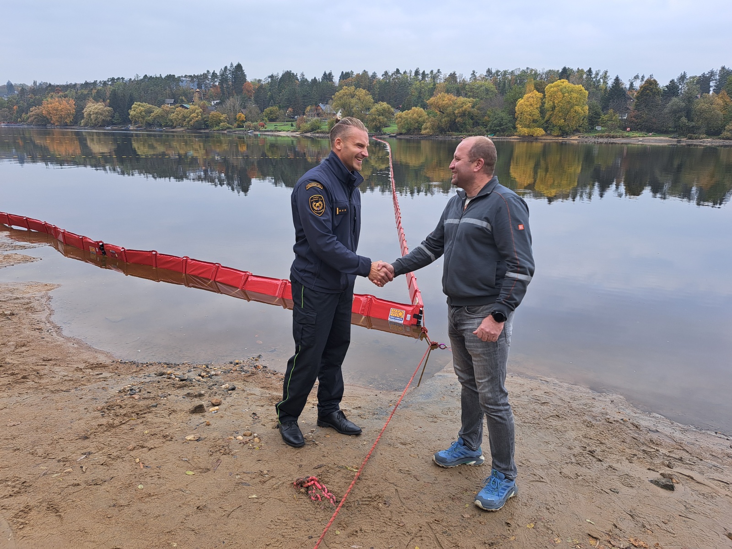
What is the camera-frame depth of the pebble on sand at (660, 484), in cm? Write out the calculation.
Opposite edges: (649, 481), (674, 487)
Actual size across the view ~ 20.2 cm
Apparent size = sqrt((674 - 649)**2 + (487 - 481)**2) = 26 px
Focal length ~ 460 px
Depth = focal length * actual size / apparent size = 460 * 20.2 / 26 = 357.4 cm
